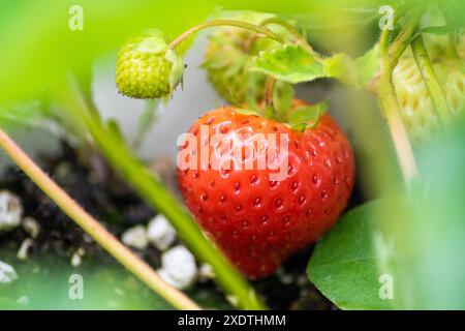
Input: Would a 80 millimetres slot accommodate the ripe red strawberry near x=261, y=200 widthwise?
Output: yes
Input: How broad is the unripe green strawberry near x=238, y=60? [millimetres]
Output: approx. 19 millimetres
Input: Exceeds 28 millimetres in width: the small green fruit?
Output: no
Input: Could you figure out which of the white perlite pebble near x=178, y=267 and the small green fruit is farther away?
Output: the white perlite pebble
